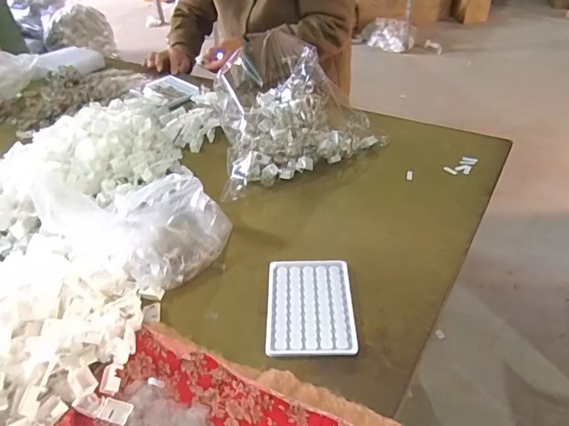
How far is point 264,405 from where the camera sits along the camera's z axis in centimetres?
40.9

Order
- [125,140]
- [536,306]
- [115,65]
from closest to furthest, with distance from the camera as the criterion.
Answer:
1. [125,140]
2. [115,65]
3. [536,306]

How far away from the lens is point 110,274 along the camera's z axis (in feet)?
1.732

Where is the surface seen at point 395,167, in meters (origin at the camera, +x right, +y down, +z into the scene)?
(0.180, -0.075, 0.724)

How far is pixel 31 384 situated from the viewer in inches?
15.95

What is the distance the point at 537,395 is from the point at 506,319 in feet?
0.775

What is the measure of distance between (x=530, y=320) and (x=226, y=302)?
3.802ft

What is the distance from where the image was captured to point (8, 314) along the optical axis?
443 millimetres

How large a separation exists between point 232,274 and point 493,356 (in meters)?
0.974

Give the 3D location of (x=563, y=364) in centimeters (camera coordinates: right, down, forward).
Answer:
(76.6, 41.7, 122.1)

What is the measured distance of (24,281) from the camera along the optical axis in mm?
472

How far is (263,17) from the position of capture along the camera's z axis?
1076mm

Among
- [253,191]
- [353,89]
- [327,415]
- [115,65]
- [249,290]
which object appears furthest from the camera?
[353,89]

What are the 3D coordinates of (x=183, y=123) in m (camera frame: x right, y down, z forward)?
(-0.190, -0.169, 0.830)

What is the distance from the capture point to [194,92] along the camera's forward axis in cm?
97.0

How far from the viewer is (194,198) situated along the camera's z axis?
1.755ft

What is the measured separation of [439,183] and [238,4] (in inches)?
28.94

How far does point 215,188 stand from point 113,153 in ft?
0.586

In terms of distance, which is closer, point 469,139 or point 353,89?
point 469,139

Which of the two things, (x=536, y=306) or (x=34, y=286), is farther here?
(x=536, y=306)

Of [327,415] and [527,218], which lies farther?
[527,218]

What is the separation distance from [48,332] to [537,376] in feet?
4.014

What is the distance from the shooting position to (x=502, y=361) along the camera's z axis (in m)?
1.208
